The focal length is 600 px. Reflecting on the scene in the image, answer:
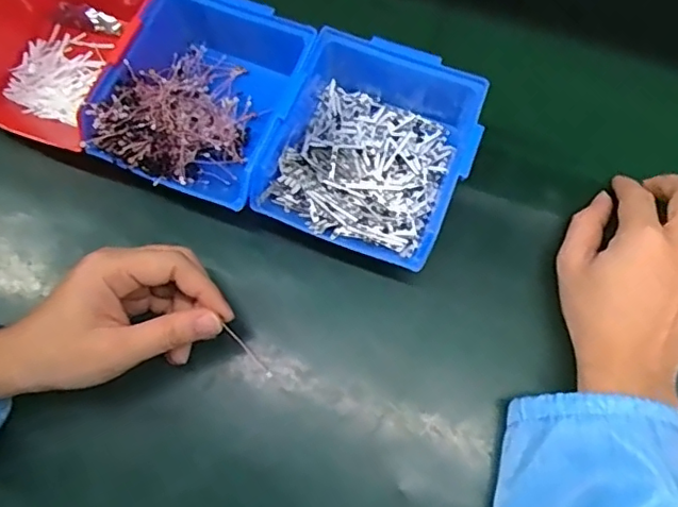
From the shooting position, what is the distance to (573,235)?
40.4 centimetres

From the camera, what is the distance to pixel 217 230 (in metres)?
0.435

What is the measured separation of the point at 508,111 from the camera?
1.593 feet

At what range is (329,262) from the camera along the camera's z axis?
0.431m

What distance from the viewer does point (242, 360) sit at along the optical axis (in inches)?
16.28

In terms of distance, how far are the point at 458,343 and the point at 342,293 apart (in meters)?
0.087

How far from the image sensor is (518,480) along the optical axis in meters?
0.362

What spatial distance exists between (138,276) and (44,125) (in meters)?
0.183

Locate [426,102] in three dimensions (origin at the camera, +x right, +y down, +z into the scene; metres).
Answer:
(0.066, -0.114, 0.447)

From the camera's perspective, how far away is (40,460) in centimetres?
39.8

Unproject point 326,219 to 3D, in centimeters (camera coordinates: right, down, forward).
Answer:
(-0.9, -2.3, 40.2)

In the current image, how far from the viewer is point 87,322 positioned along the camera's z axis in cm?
34.7

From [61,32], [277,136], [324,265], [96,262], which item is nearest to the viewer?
[96,262]

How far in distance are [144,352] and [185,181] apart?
0.123 m

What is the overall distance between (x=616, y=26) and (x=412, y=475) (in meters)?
0.857

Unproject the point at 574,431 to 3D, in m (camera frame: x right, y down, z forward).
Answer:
(0.132, 0.100, 0.346)

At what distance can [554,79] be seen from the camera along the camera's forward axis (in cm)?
50.7

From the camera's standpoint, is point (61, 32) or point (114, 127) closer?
point (114, 127)

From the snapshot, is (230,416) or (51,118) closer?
(230,416)

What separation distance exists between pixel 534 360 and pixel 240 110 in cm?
27.7

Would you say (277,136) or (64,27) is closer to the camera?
(277,136)

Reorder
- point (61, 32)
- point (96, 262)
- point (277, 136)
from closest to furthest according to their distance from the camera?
point (96, 262) < point (277, 136) < point (61, 32)

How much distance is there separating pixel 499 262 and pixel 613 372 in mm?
101
